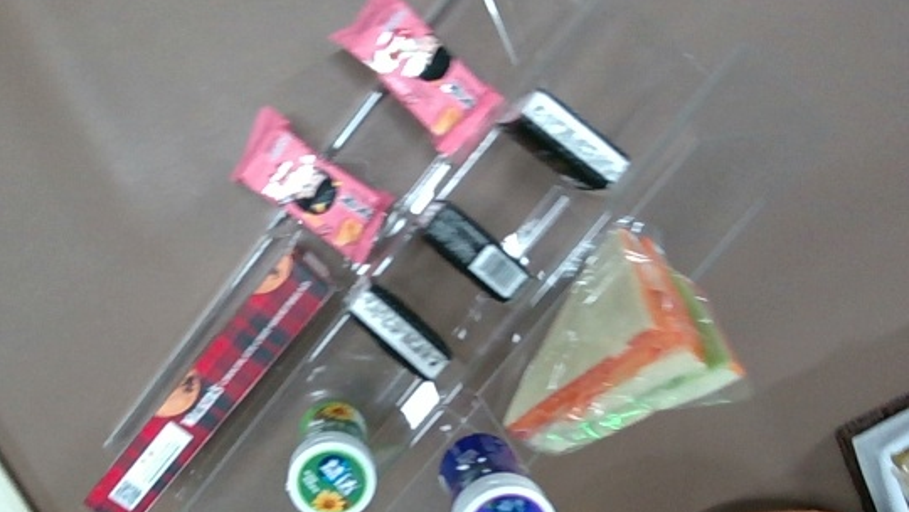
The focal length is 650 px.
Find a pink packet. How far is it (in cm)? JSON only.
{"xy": [388, 37], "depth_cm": 45.6}
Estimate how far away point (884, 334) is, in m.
0.582
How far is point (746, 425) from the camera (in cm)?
59.5
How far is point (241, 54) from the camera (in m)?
0.517
